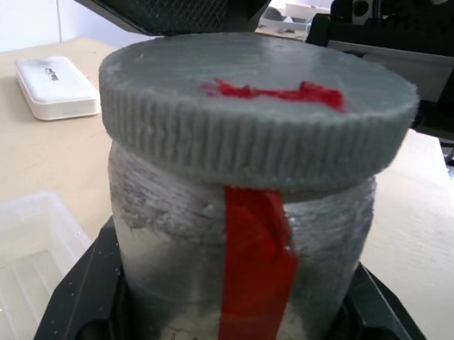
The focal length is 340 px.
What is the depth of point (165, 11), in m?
0.068
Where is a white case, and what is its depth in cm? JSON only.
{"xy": [58, 91], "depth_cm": 41.4}
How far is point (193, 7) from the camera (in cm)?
7.3
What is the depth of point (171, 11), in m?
0.069
